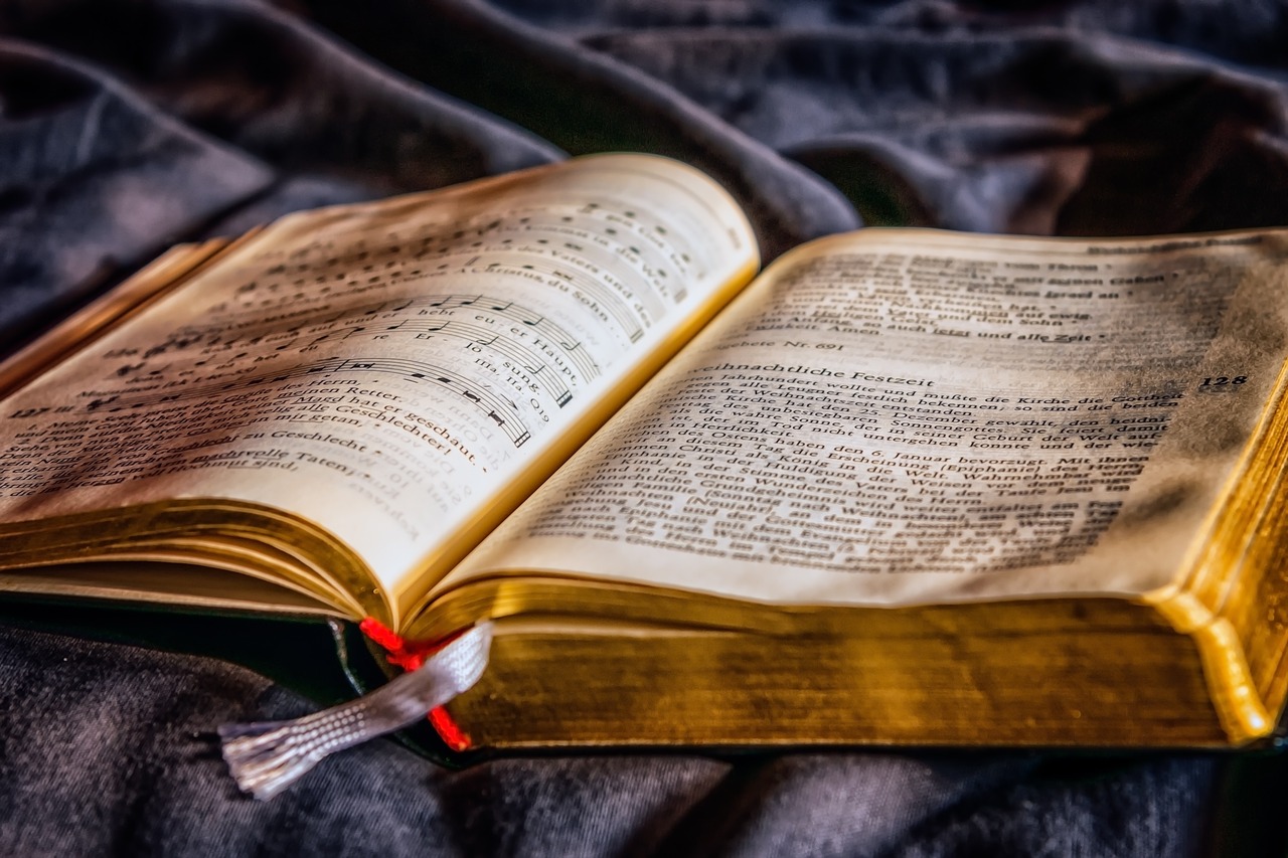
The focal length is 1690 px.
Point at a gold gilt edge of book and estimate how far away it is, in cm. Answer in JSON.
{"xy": [828, 674], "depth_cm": 20.7}
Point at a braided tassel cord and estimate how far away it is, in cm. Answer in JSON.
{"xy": [350, 720], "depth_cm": 22.0}
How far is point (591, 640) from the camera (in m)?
0.215
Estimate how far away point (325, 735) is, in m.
0.219
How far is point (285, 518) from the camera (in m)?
0.217
